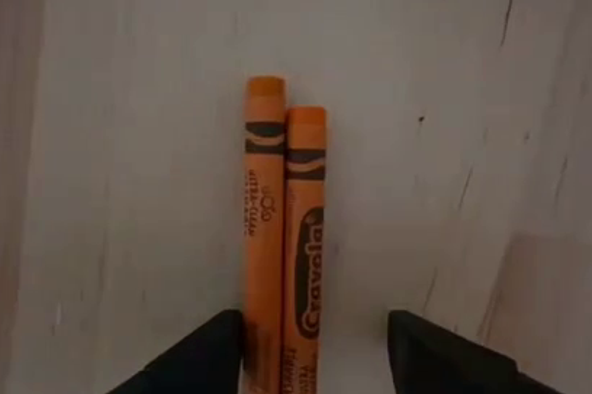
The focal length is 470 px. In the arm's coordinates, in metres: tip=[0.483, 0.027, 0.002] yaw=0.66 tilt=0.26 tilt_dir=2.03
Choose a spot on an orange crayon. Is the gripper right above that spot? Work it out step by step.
Orange crayon: pixel (303, 118)
Where the gripper would land: (324, 335)
Offset right in the picture: about -0.006 m
Offset up in the picture: about 0.048 m
Picture right, in the arm's axes = (cos(yaw), sin(yaw)) = (cos(0.66), sin(0.66)) = (0.790, 0.613)
Picture up, in the arm's axes = (-sin(yaw), cos(yaw)) = (-0.613, 0.790)
Move = offset right * picture right + offset up * picture up = -0.006 * (0.790, 0.613) + 0.048 * (-0.613, 0.790) = (-0.034, 0.034) m
Target = tip + move = (0.483, 0.027) + (-0.034, 0.034) = (0.449, 0.061) m
Distance to move = sqrt((-0.034)^2 + 0.034^2) = 0.048 m
Lined up (within 0.02 m)? 0.048 >= 0.02, so no
